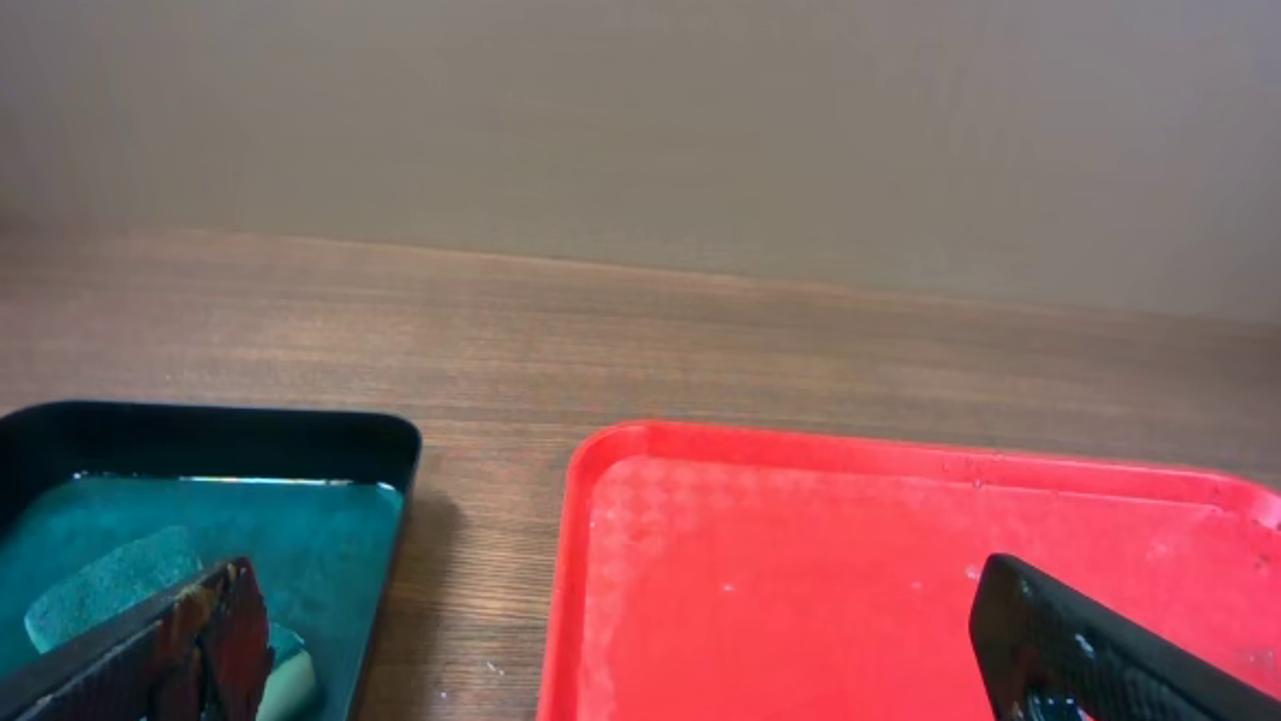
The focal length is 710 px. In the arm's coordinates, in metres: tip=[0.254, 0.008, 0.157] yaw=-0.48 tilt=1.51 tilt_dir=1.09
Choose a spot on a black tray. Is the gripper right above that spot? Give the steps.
Black tray: pixel (123, 466)
Where the gripper would land: below the picture
Error right in the picture ≈ -0.226 m
Error up in the picture ≈ 0.197 m
Picture right, in the arm's axes = (cos(yaw), sin(yaw)) = (cos(-0.48), sin(-0.48)) = (0.887, -0.462)
Picture up, in the arm's axes = (-sin(yaw), cos(yaw)) = (0.462, 0.887)
Move = error right × picture right + error up × picture up = -0.226 × (0.887, -0.462) + 0.197 × (0.462, 0.887) = (-0.109, 0.279) m
New position = tip + move = (0.254, 0.008) + (-0.109, 0.279) = (0.145, 0.287) m
Length of the move = √((-0.109)² + 0.279²) = 0.300 m
Lined up (within 0.02 m)? 0.300 ≥ 0.02, so no
